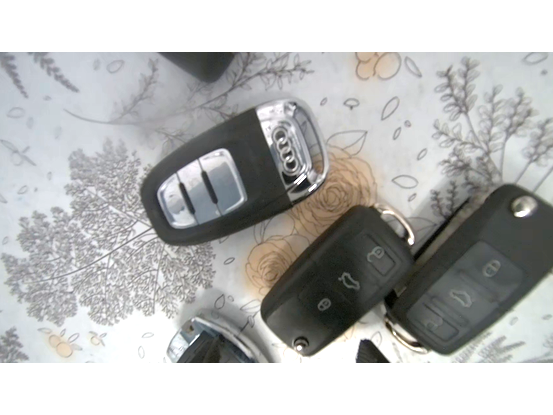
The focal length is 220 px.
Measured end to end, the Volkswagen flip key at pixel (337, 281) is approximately 6 centimeters.
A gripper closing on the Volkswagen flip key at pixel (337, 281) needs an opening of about 3 centimeters.
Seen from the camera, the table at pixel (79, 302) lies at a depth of 13 centimeters.
